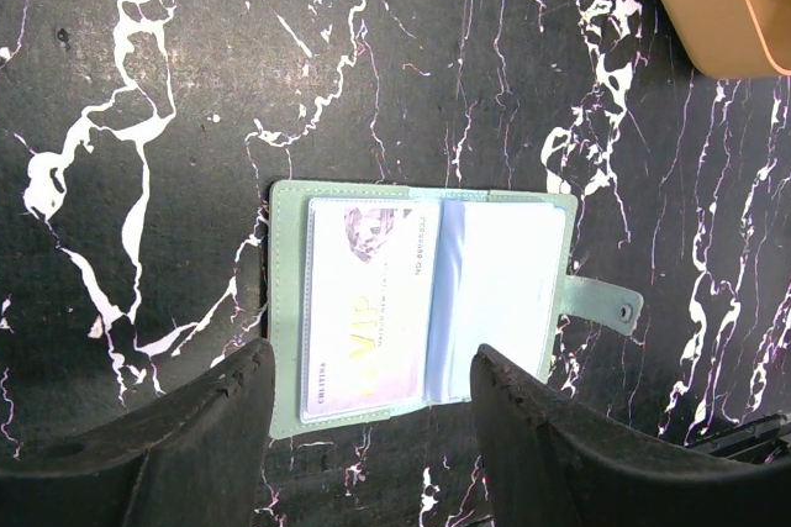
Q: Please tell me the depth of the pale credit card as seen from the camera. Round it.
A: around 22 cm
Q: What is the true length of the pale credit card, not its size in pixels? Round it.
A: around 9 cm
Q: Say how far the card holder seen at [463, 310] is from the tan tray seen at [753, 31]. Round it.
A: around 19 cm
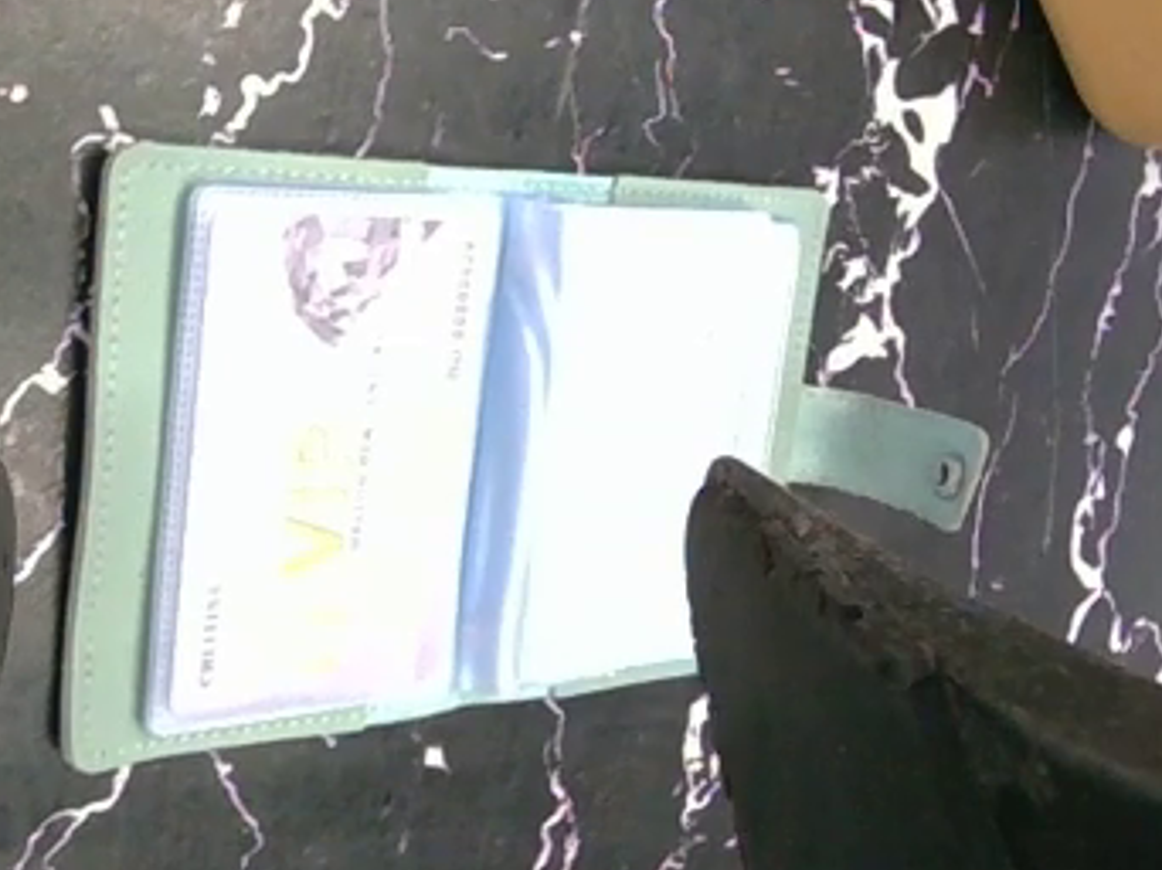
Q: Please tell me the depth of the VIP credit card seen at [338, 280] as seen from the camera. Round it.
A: around 25 cm
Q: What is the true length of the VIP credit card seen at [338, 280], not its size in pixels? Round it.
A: around 9 cm
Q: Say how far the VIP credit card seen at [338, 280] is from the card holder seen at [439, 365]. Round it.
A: around 3 cm
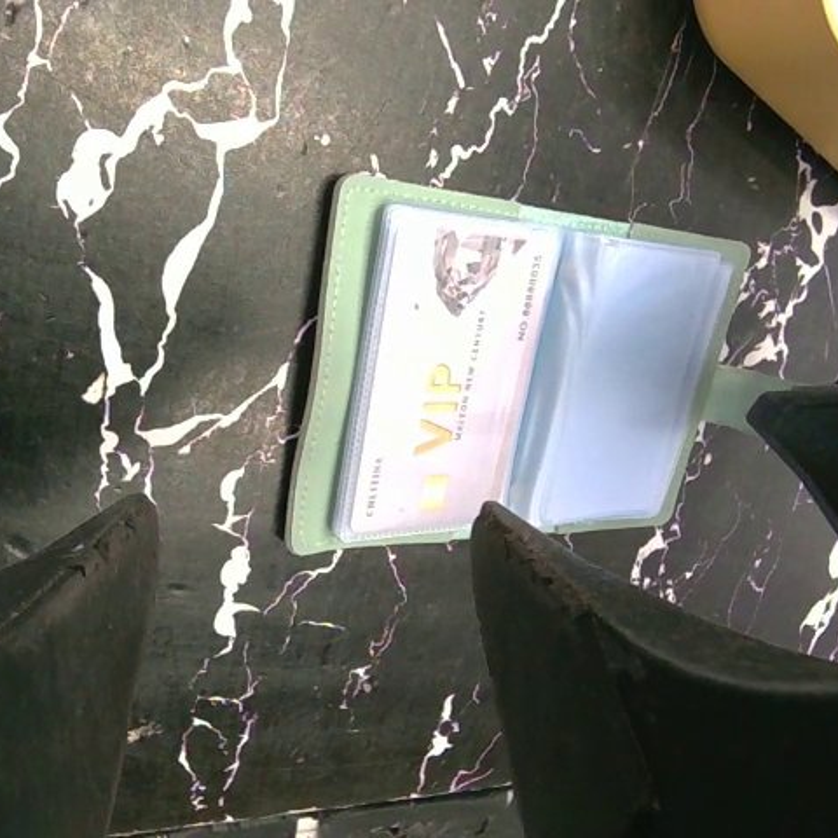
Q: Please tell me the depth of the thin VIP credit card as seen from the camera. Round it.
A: around 20 cm
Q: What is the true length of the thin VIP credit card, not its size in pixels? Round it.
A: around 9 cm
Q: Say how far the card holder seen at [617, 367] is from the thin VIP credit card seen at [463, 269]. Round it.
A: around 7 cm
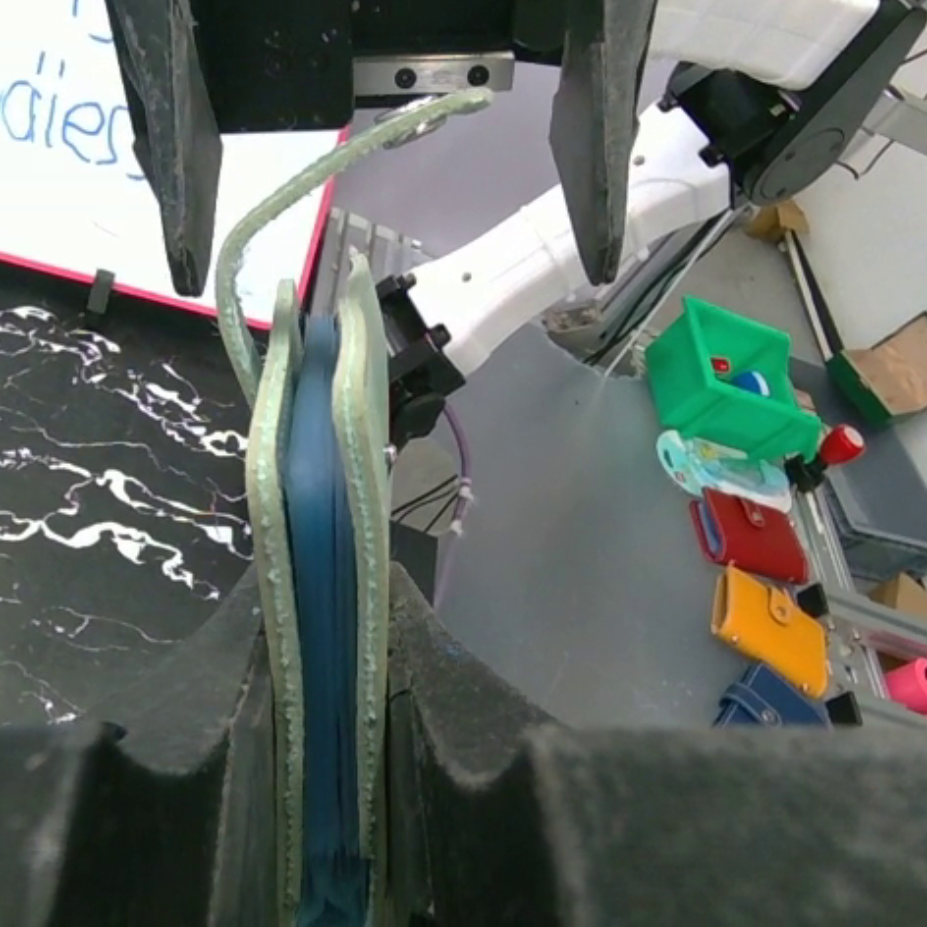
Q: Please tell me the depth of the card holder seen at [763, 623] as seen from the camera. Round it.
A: around 73 cm
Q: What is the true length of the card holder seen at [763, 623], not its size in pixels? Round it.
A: around 12 cm
